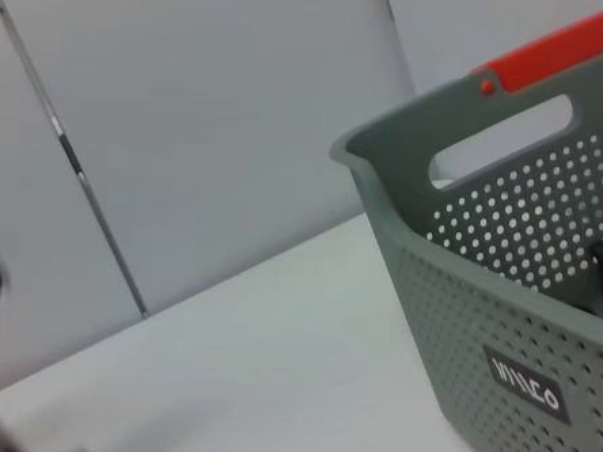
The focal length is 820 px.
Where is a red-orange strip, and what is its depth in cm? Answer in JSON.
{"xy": [579, 40], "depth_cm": 54.0}
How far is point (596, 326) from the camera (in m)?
0.29
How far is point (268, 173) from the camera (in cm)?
87.6
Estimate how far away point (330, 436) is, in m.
0.56
